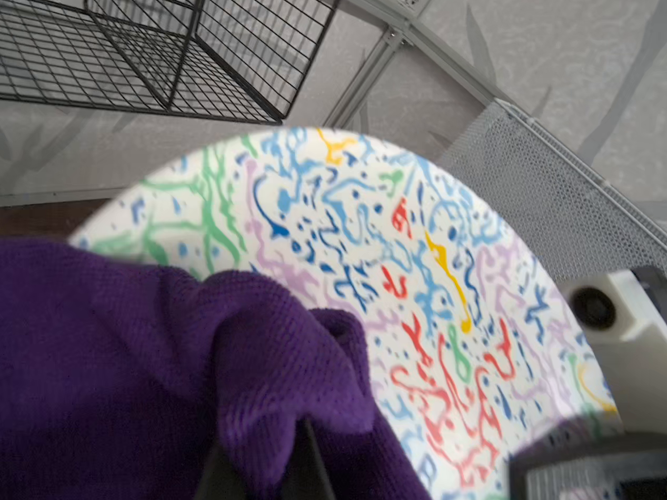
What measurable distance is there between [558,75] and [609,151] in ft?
0.41

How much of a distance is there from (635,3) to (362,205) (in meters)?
0.62

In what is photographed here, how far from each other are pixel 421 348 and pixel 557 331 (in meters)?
0.08

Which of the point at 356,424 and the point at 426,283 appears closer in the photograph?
the point at 356,424

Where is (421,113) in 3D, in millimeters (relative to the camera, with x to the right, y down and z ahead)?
(161, -247, 713)

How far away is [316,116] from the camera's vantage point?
761 mm

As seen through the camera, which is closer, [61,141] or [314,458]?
[314,458]

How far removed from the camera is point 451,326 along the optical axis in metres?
0.17

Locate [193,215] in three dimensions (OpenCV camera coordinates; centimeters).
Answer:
(-4.6, -1.1, 10.9)

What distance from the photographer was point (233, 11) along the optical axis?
0.45 metres

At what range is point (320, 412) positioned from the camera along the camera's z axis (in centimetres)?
7.4

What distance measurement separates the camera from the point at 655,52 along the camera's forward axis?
543 mm

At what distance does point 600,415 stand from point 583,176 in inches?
18.98

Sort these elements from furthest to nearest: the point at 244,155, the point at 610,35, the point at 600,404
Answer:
the point at 610,35
the point at 600,404
the point at 244,155

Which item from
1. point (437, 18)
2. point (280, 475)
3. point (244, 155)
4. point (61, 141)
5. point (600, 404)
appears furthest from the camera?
point (437, 18)

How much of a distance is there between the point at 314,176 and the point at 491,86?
60.2 cm

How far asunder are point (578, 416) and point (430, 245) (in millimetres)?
98

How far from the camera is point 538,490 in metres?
0.16

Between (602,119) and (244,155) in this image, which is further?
(602,119)

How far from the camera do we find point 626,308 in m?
0.20

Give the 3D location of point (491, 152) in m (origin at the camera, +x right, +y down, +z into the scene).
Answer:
(0.248, -0.150, 0.630)

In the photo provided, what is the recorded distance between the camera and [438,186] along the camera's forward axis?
174 mm

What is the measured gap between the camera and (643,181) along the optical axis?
0.57m
